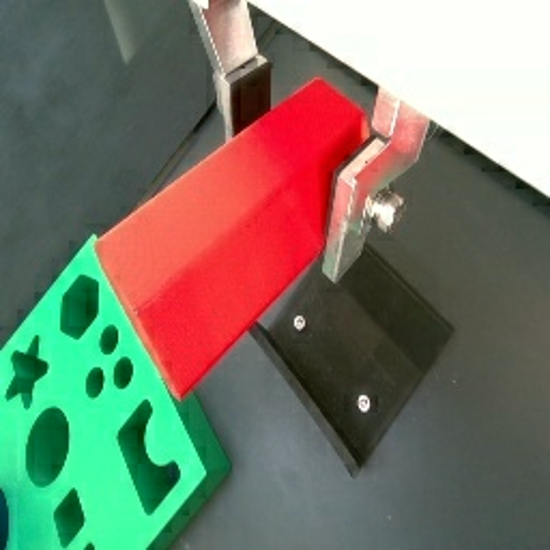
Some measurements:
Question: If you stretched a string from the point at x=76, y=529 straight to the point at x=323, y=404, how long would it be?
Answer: 9.3 inches

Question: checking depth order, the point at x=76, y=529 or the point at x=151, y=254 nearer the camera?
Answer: the point at x=151, y=254

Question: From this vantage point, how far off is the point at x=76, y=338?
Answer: 13.4 inches

